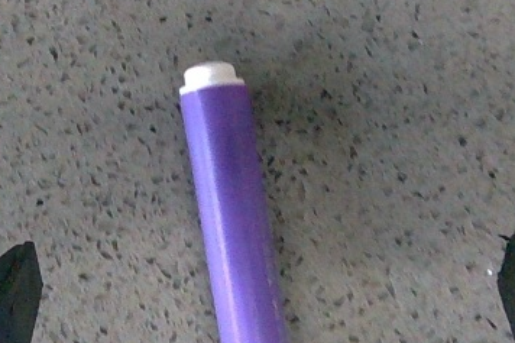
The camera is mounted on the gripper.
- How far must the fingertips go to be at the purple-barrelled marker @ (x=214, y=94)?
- approx 4.5 centimeters
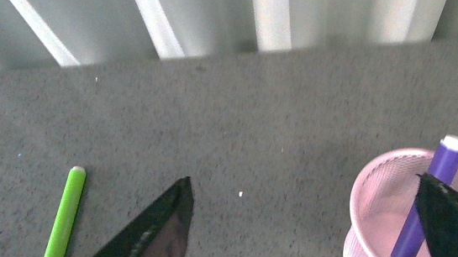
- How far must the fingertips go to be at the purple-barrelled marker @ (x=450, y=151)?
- approx 12.6 centimeters
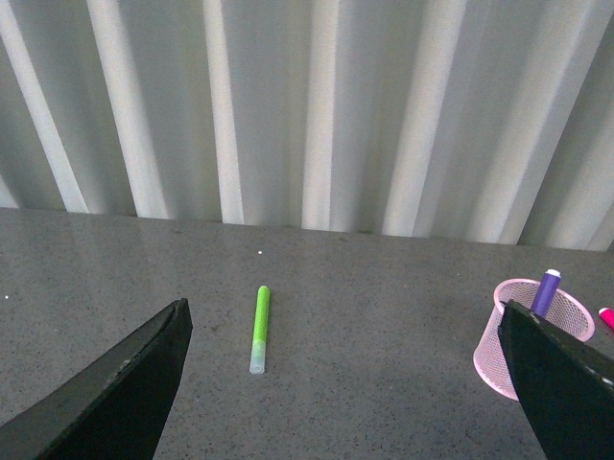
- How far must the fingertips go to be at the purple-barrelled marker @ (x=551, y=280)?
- approx 38.3 centimeters
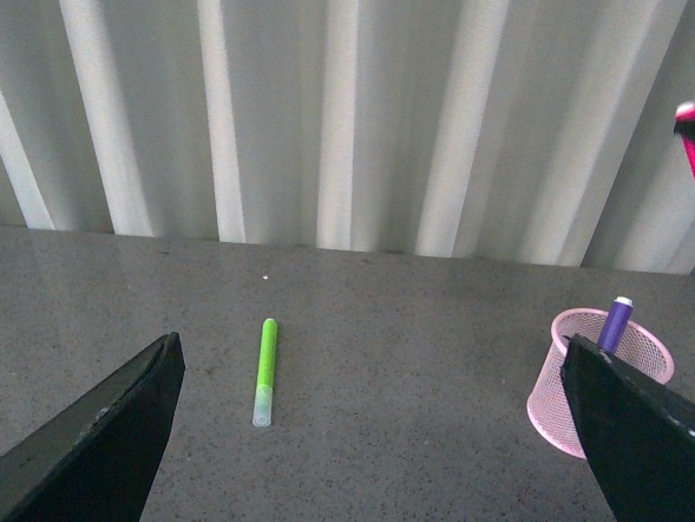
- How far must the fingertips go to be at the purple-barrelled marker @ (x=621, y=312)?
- approx 38.1 centimeters
